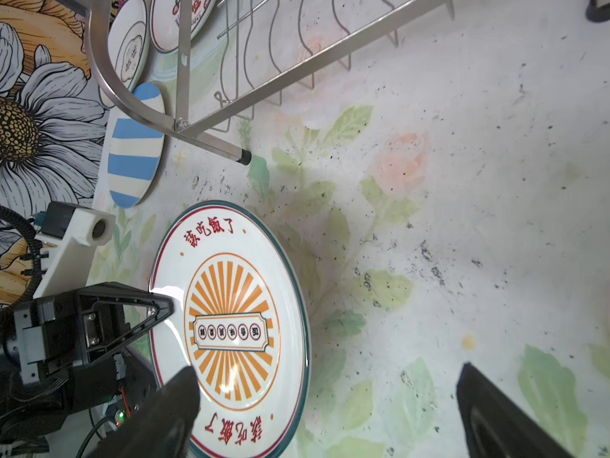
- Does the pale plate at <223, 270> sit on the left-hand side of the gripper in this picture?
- Yes
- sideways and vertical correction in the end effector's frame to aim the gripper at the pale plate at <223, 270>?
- Left 3.8 inches; down 2.7 inches
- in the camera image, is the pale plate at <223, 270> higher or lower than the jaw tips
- Higher
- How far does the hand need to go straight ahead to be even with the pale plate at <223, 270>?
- 5.7 inches
